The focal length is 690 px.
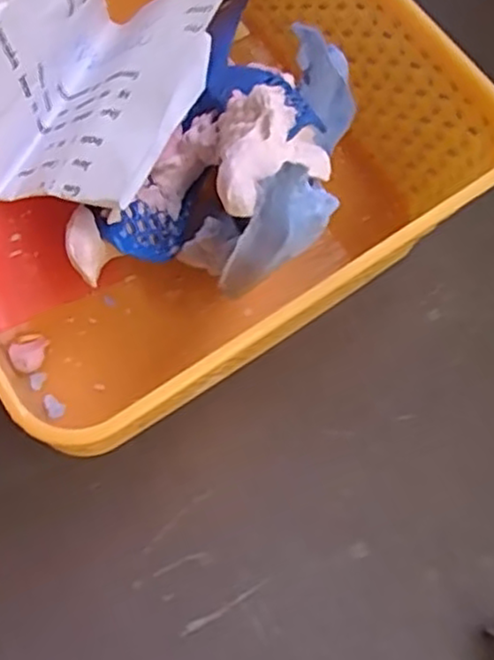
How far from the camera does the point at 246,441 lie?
202 mm

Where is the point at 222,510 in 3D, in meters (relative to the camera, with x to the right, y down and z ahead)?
(-0.009, 0.045, 0.197)

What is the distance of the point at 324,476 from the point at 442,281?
6.7cm

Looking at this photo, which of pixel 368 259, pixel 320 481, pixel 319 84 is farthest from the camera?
pixel 320 481

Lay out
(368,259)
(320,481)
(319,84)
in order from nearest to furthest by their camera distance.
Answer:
(368,259) → (319,84) → (320,481)

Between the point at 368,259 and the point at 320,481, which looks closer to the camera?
the point at 368,259

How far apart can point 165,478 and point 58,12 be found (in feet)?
0.425

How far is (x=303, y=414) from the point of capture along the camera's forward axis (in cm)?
20.8

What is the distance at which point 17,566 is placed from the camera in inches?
7.25

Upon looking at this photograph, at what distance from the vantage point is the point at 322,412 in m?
0.209

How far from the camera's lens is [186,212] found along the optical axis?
18.3 cm

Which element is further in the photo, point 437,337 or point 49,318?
point 437,337

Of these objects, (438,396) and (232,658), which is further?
(438,396)

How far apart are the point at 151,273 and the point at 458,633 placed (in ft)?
0.383

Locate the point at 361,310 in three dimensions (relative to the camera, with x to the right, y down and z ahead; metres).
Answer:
(0.031, -0.008, 0.216)

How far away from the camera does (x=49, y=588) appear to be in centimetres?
18.5

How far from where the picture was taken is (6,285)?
182 mm

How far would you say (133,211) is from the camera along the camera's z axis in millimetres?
173

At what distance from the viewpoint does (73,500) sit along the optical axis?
191 millimetres

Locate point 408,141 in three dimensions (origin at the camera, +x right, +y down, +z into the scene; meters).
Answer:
(0.044, -0.054, 0.200)

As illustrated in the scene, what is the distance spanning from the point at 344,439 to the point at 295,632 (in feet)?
0.161

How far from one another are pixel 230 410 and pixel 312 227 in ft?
0.239

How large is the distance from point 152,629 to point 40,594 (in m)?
0.029
